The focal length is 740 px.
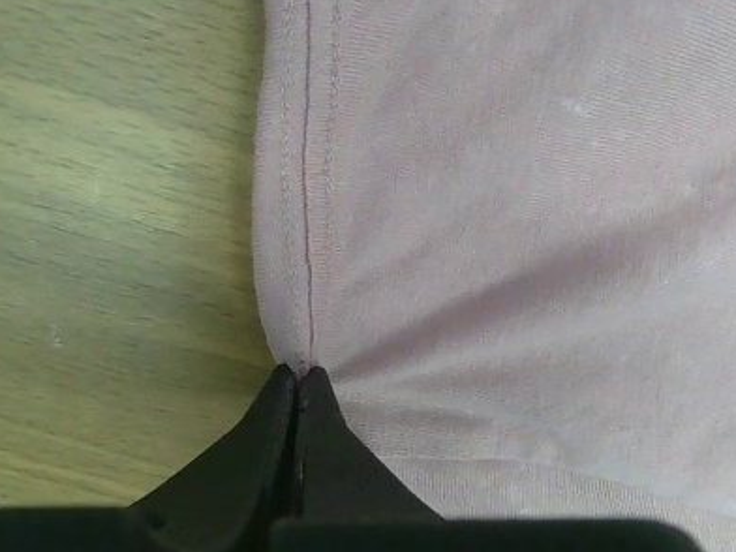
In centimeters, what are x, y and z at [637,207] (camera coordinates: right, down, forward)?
(5.1, -1.3, 14.2)

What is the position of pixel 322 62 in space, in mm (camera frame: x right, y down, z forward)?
(-8, -36, 126)

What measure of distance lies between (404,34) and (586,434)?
0.301 feet

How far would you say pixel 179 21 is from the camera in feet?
0.402

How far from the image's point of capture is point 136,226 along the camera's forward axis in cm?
13.6

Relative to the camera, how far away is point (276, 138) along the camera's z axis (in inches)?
5.10

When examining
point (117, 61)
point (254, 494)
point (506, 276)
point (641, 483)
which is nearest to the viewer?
point (254, 494)

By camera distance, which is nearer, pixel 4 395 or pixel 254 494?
pixel 254 494

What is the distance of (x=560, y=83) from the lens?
132 mm

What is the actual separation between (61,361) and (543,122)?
105 millimetres

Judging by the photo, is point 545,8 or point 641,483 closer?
point 545,8

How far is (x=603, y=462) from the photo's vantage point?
16.3 cm

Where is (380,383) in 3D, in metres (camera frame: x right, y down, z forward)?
(0.002, 0.022, 0.149)

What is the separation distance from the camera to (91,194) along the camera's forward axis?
0.133 m

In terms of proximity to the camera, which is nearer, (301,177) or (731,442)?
(301,177)

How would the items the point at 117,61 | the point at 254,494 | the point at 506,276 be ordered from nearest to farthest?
the point at 254,494, the point at 117,61, the point at 506,276

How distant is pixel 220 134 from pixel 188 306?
35mm

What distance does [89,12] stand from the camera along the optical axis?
0.396ft

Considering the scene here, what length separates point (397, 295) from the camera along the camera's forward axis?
143 millimetres

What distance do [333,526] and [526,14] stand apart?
0.372ft

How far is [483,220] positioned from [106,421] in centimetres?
8.8

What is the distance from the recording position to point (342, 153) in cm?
13.3
